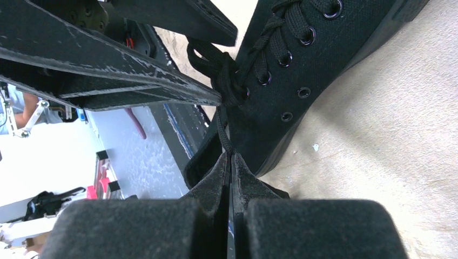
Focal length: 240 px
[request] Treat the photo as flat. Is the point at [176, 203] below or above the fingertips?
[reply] Below
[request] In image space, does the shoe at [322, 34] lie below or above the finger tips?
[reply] Above
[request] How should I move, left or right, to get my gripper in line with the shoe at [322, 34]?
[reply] Right
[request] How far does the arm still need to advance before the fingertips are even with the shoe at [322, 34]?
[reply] 2.7 centimetres
